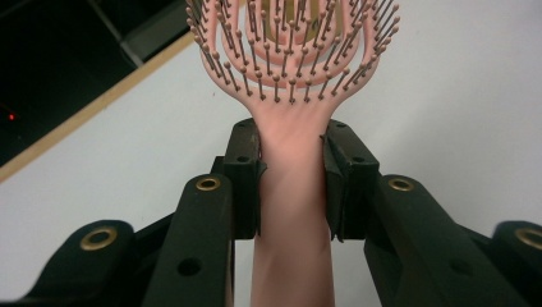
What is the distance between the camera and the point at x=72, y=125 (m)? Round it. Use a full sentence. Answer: The depth of the point at x=72, y=125 is 0.40 m.
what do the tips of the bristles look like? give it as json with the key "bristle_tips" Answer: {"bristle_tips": "small round pink balls"}
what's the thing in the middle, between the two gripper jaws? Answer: a pink hairbrush
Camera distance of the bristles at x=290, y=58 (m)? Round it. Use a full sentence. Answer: The camera depth at the bristles at x=290, y=58 is 0.10 m.
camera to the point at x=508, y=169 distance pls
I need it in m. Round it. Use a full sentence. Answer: Seen from the camera, the point at x=508, y=169 lies at a depth of 0.16 m.
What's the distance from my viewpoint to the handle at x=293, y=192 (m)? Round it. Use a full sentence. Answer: The camera sees the handle at x=293, y=192 at a depth of 0.09 m.
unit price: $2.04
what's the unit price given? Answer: $2.04
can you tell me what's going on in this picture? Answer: a black robotic gripper is holding a pink hairbrush by its handle above a plain, light-coloured surface.
